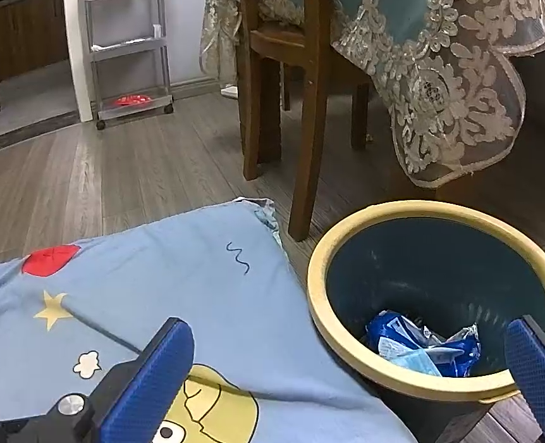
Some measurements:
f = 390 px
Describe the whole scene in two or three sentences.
A light blue cloth item with cartoon prints lies in the foreground beside a dark round bin with a pale yellow rim, which holds some blue and white wrappers. Behind them are wooden furniture legs and a draped lace cloth on a grey wood-look floor. A grey wheeled rack with a red item on its lower shelf stands near the wall in the background.
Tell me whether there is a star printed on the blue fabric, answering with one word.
Yes
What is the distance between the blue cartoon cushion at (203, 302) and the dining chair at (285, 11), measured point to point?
23.5 in
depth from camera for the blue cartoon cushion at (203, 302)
14.8 in
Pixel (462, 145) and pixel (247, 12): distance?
25.9 in
